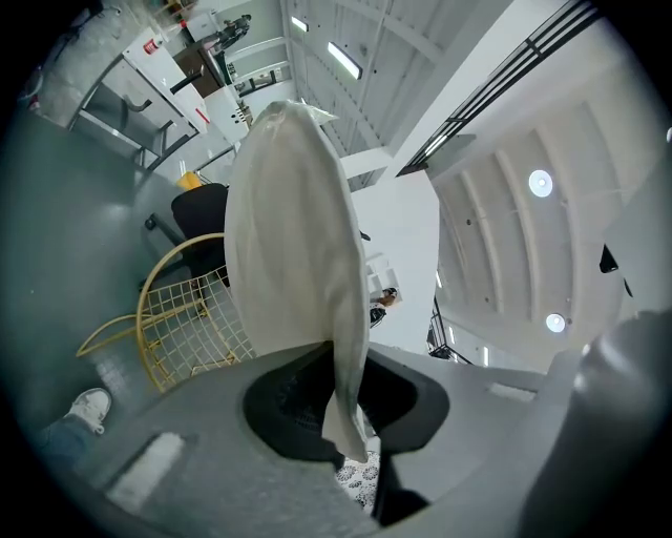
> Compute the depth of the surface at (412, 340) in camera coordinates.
~3.02 metres.
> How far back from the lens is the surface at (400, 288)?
~2.89 metres.
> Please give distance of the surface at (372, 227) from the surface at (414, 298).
~1.63 metres.
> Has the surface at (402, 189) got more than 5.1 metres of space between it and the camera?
No.
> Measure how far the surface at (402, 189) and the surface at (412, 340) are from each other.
~3.19 metres.
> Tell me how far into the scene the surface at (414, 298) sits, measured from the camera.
~2.94 metres.
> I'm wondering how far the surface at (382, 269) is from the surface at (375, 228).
~0.78 metres.
